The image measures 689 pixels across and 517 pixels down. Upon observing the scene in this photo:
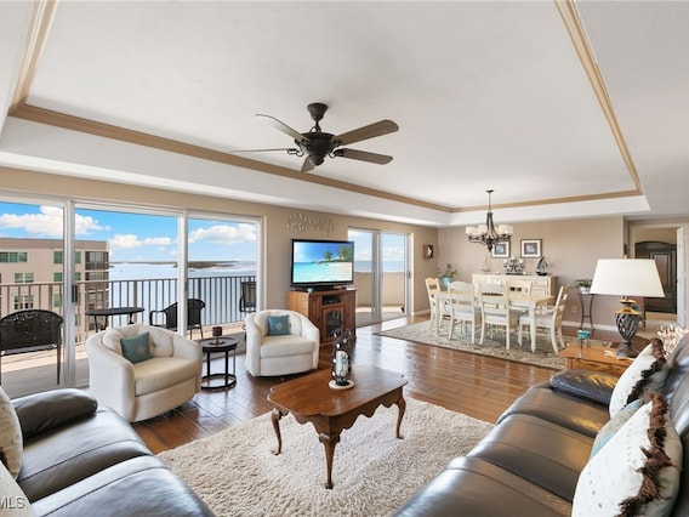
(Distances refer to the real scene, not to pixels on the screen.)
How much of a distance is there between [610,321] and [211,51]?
802cm

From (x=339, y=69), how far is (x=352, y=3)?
1.95ft

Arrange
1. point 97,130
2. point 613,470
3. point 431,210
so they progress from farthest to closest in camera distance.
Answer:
point 431,210 > point 97,130 > point 613,470

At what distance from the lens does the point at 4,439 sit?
4.62ft

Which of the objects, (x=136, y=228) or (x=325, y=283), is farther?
(x=325, y=283)

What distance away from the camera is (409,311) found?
832 centimetres

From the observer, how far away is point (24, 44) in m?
1.69

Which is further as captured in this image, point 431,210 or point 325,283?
point 431,210

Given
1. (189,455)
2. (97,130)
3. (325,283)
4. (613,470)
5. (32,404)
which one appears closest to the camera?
(613,470)

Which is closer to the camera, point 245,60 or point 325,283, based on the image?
point 245,60

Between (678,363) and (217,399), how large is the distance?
3306 millimetres

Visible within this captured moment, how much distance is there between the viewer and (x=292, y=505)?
1.93 m

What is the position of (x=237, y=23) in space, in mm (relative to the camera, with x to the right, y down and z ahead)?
(-540, -1177, 1786)

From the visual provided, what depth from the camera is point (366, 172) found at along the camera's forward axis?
5.04m

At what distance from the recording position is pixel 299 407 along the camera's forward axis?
85.9 inches

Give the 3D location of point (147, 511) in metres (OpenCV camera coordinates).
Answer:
(-0.68, 0.88, 1.22)

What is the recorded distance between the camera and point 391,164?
4.58 m

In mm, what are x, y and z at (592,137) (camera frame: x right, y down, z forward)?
(2375, -1160, 3576)

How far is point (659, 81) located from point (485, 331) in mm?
4633

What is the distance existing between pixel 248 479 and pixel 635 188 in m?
6.90

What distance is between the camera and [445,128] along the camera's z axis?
3.32 metres

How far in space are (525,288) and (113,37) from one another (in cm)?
653

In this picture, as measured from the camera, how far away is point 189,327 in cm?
465
